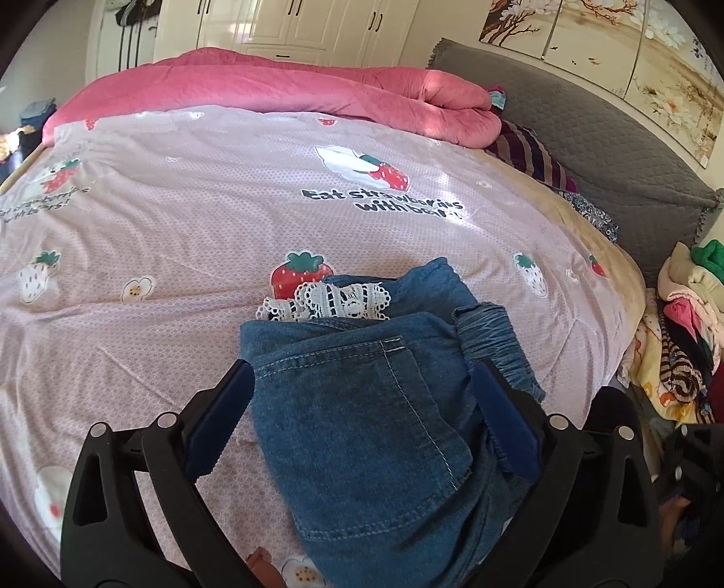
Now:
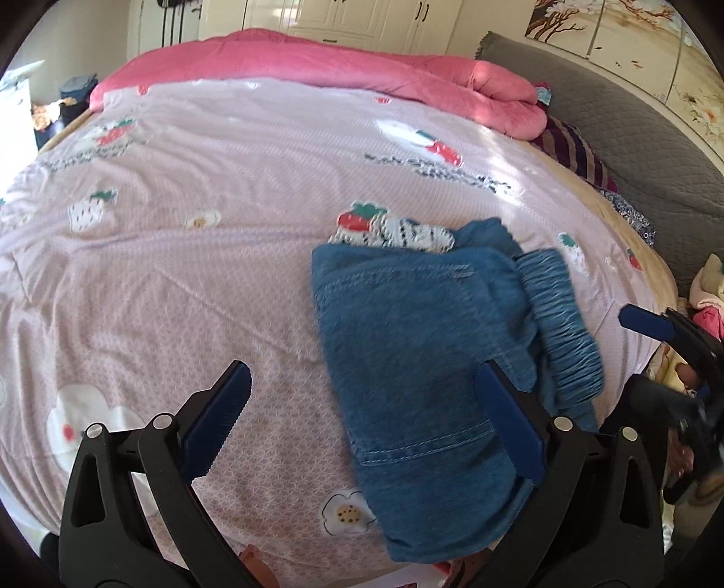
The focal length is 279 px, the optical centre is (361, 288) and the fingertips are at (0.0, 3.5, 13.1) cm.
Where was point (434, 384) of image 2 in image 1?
[362, 478]
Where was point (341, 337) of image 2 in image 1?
[270, 429]
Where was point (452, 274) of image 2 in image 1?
[382, 349]
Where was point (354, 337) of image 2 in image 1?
[281, 429]
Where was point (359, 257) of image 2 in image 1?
[283, 337]
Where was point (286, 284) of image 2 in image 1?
[219, 361]
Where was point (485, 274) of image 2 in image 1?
[419, 345]
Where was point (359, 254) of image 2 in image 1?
[284, 334]
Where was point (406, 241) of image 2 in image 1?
[334, 310]
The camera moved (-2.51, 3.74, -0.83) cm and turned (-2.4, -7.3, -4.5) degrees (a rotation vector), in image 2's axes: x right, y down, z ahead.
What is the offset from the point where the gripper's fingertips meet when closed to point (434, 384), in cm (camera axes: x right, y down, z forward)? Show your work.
In image 1: (362, 478)
Lens distortion: too large to triangulate
Depth by eye: about 11.4 cm
Right of the camera: about 3.2 cm
Down from the camera: about 4.2 cm
Offset = (right, down, depth) - fingertips = (3.2, 4.2, 11.4) - (0.0, 3.5, 13.1) = (3.2, 0.7, -1.7) cm
If I closed now, would that point be between the fingertips? maybe
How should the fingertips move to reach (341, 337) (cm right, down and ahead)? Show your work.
In image 1: (270, 429)
Lens distortion: too large to triangulate
Depth by eye: about 13.8 cm
Right of the camera = (x - centre x) * depth / focal length = (341 - 361) * 13.8 / 279 = -1.0 cm
Down from the camera = (y - centre y) * depth / focal length = (337 - 288) * 13.8 / 279 = 2.4 cm
Offset = (right, down, depth) - fingertips = (-1.0, 2.4, 13.8) - (0.0, 3.5, 13.1) = (-1.0, -1.1, 0.7) cm
If I closed now, would that point be between the fingertips? maybe
